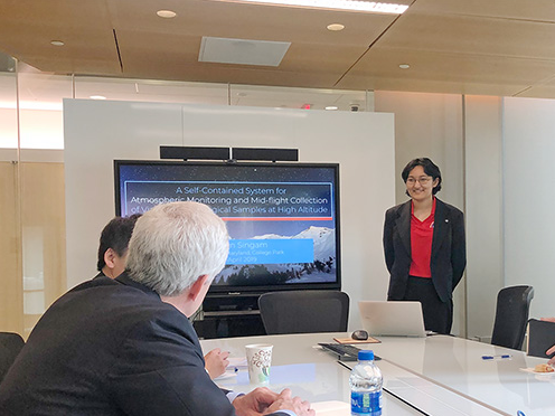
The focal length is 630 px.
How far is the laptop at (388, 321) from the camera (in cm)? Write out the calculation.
Opposite edges: (361, 318), (423, 318)
Actual span ≈ 29.8 cm
Span in pixels = 423 − 361 = 62 px
Distance from the camera = focal length × actual span / span in pixels = 630 × 29.8 / 62 = 302.8 cm
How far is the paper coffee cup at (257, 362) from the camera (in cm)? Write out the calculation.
Opposite edges: (259, 343), (259, 386)
Actual span ≈ 12.8 cm
Span in pixels = 386 − 343 = 43 px
Distance from the camera = focal length × actual span / span in pixels = 630 × 12.8 / 43 = 187.5 cm
